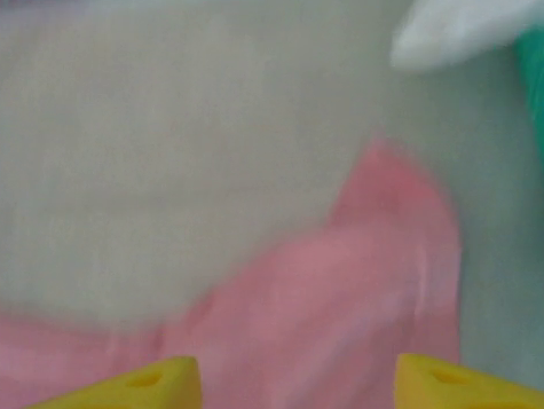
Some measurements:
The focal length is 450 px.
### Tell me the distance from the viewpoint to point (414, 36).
approx. 19.5 cm

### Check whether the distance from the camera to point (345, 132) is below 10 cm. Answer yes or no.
no

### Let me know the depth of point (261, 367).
approx. 26.0 cm

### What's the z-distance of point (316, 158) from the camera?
approx. 27.1 cm

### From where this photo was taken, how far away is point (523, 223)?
approx. 25.3 cm

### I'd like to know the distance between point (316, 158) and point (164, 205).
approx. 9.7 cm

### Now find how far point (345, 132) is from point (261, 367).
approx. 14.7 cm

